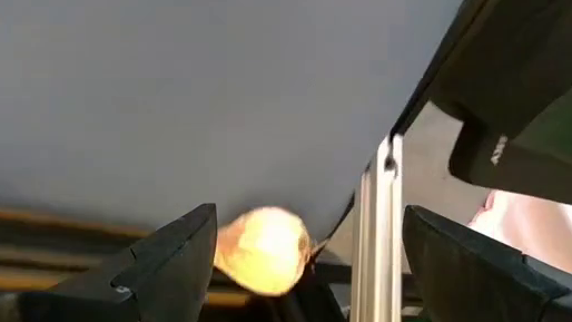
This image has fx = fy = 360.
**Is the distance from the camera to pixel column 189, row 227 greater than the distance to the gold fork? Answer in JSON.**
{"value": null}

**Estimate the distance from the camera to pixel column 156, row 223. Answer in cm. Answer in JSON.**
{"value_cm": 20.1}

